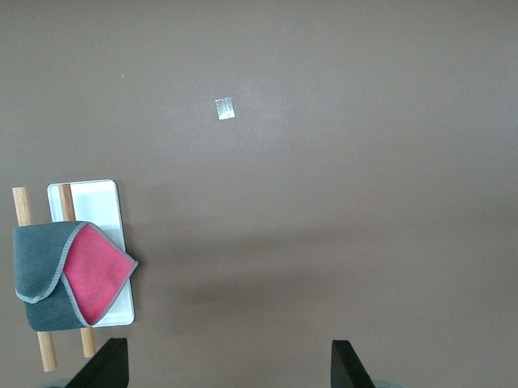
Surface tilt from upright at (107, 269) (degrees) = 25
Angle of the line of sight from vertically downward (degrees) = 5
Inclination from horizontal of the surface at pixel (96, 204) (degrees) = 2
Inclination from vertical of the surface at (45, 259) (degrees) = 74
